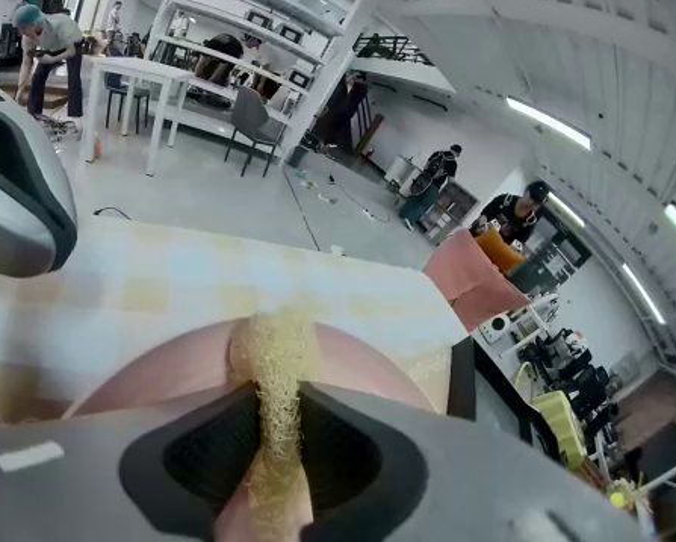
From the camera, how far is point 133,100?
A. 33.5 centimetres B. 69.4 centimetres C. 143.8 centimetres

C

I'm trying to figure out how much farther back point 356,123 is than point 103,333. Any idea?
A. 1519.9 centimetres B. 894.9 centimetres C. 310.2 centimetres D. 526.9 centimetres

D

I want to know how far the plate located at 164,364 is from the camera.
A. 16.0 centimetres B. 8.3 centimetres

B

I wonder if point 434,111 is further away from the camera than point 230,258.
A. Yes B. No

A

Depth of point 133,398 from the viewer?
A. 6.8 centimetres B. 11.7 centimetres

A

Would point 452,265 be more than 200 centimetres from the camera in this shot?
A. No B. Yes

A

